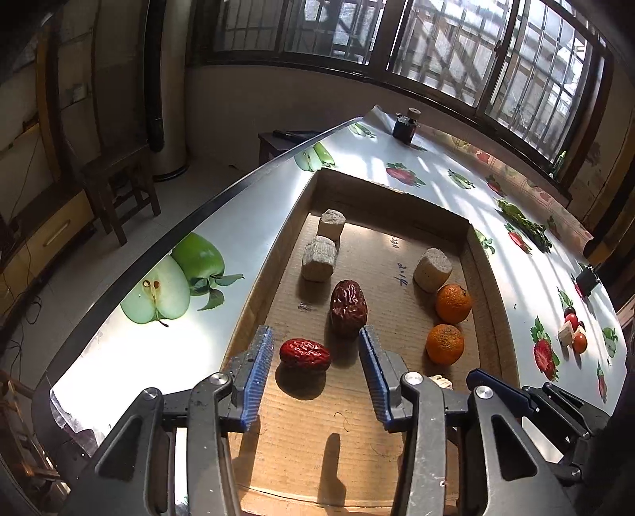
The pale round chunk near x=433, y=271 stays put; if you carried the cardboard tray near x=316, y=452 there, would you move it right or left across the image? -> right
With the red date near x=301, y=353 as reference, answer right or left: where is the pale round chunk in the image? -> right
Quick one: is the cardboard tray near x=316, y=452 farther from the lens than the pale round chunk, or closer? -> closer
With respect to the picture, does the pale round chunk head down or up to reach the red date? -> down
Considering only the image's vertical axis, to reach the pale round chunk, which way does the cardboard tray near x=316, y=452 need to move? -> up
